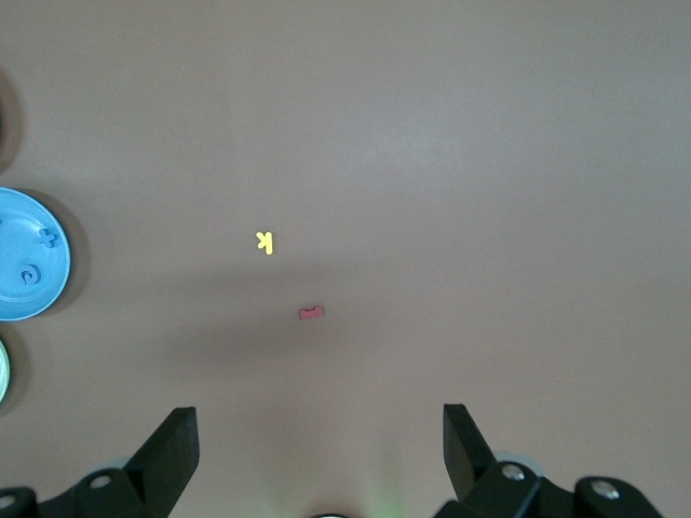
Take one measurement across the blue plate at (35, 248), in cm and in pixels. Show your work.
Real size ≈ 17.2 cm
Opposite edges: (35, 200), (35, 315)
Size in the image = 315 - 200 = 115 px
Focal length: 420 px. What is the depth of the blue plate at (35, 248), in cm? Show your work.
Distance from the camera = focal length * real size / size in the image = 420 * 17.2 / 115 = 62.8 cm
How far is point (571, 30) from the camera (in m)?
0.595
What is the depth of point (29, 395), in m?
0.667
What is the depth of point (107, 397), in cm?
66.9
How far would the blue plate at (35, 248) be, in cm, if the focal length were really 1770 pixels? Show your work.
Distance from the camera = focal length * real size / size in the image = 1770 * 17.2 / 115 = 264.7 cm
